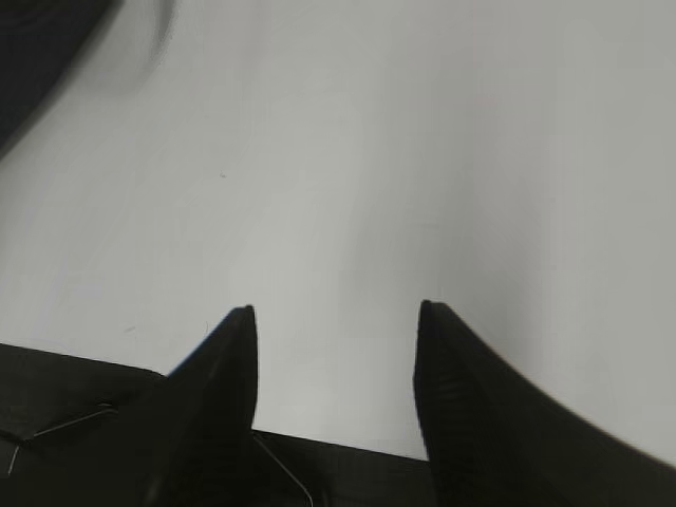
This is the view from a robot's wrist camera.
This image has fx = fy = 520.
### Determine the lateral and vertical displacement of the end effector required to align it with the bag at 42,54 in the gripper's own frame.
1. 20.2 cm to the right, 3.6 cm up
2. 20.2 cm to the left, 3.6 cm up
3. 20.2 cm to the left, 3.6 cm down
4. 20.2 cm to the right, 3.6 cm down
2.

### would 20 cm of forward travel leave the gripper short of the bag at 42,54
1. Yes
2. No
1.

